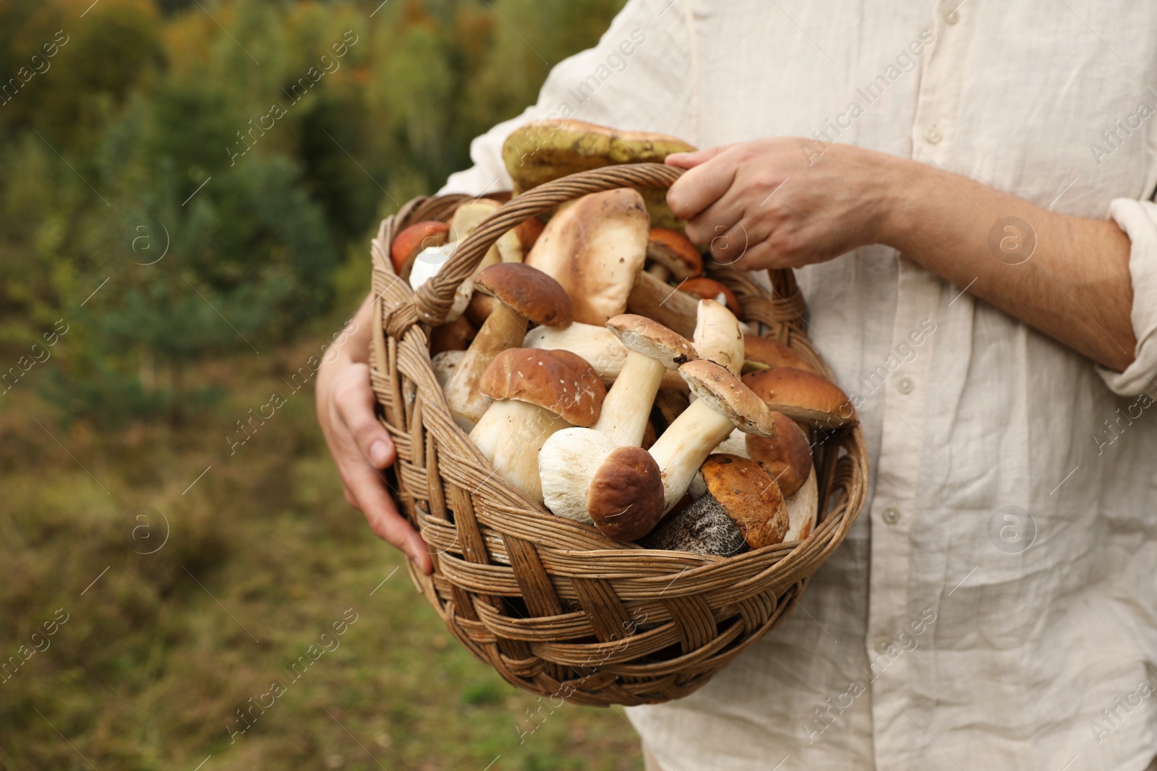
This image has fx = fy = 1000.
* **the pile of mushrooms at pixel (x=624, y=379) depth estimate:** 0.632 metres
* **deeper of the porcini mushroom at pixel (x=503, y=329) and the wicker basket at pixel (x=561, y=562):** The porcini mushroom
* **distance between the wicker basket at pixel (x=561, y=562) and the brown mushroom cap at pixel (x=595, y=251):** 0.222 metres
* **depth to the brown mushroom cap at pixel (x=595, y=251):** 0.677 metres
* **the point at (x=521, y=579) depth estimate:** 0.581 metres
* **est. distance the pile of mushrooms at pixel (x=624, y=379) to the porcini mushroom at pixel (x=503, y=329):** 0.093 metres
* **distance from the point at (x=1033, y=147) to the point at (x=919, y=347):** 0.149 metres
